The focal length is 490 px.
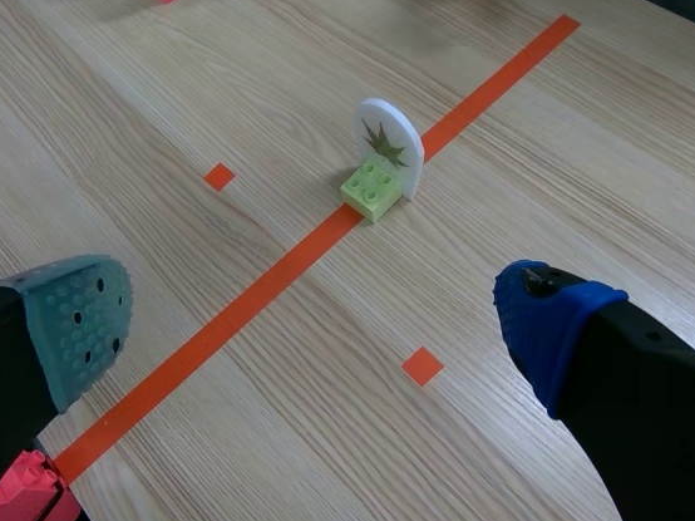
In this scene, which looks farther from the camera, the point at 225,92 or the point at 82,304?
the point at 225,92

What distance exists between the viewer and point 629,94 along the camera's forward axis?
1.302ft

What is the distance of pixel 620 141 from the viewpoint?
1.239 feet

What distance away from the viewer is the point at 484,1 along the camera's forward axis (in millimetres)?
458

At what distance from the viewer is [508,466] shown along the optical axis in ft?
0.936

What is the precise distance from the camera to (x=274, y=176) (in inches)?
15.45

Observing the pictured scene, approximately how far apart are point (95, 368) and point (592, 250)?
32.8 cm

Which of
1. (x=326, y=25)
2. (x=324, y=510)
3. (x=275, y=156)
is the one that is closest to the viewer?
(x=324, y=510)

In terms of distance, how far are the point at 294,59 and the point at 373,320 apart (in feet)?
0.850

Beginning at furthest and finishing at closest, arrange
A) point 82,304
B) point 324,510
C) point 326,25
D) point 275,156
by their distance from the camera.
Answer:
point 326,25 → point 275,156 → point 324,510 → point 82,304

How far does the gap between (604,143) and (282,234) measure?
0.852ft

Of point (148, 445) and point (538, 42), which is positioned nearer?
point (148, 445)

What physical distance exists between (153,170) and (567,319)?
1.262 feet

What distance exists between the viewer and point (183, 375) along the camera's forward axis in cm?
32.8

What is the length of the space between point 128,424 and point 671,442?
1.058 feet

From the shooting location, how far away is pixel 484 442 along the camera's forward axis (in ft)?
0.960

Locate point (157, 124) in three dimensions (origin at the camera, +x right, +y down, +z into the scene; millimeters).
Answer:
(-164, -117, 427)

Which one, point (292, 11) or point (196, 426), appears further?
point (292, 11)

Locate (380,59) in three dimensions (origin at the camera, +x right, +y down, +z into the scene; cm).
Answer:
(3.0, -17.9, 43.8)

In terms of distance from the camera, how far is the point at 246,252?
364 millimetres

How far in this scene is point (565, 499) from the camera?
27.5cm

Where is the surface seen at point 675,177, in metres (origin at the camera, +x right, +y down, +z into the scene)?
(0.247, -0.062, 0.360)

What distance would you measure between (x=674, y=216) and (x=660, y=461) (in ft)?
1.121
